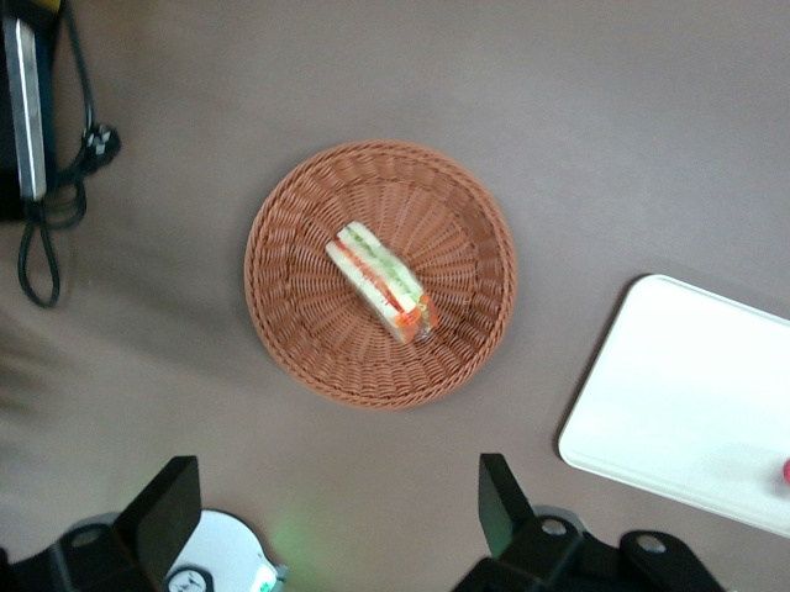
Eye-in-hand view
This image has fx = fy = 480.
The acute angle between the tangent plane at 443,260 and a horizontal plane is 3°.
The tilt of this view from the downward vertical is 12°.
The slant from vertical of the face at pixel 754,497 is 89°.
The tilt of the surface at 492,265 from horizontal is 60°.
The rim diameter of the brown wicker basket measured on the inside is 272 millimetres.
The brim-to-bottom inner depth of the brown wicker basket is 41 millimetres.
